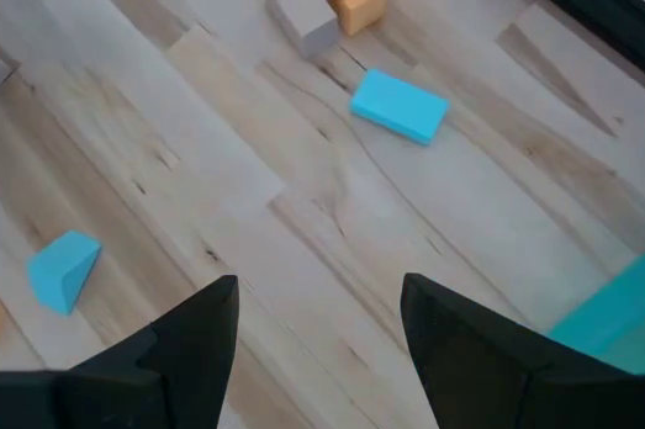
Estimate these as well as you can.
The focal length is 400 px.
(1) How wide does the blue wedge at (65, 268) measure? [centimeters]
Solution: 3.9
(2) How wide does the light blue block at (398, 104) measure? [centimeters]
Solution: 3.4
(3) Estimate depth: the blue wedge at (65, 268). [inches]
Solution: 11.0
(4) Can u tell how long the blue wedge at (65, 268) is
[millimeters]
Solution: 57
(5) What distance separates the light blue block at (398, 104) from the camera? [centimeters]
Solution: 27.3
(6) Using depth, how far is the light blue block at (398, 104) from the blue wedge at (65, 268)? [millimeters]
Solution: 257
